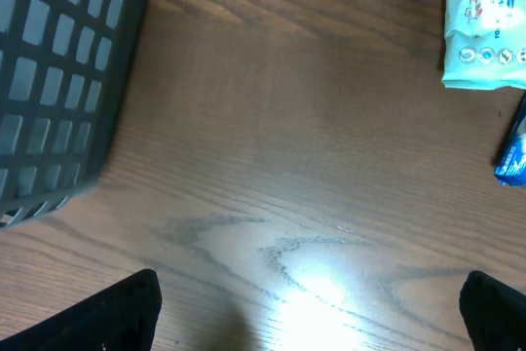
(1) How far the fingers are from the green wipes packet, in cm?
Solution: 27.2
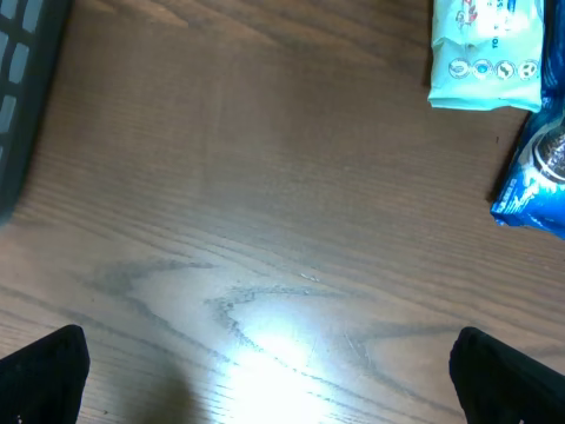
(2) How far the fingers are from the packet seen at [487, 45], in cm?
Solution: 26.8
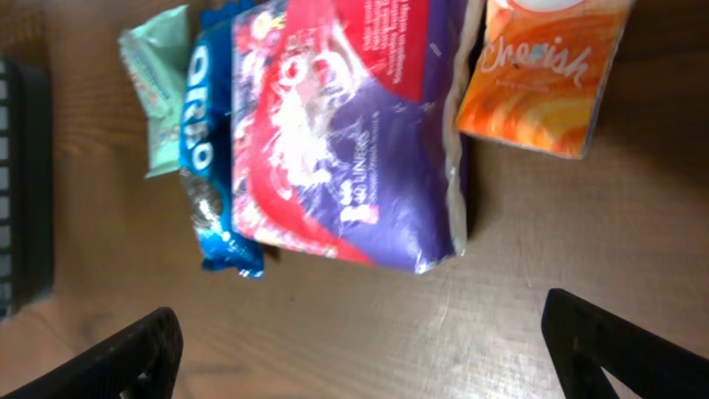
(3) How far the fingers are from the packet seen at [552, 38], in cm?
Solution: 12.4
